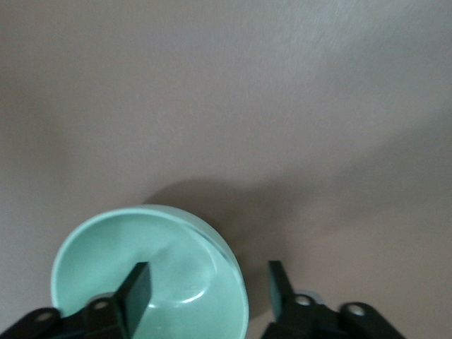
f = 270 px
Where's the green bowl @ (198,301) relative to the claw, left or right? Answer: left
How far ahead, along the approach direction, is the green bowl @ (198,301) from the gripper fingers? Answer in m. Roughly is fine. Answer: 0.04
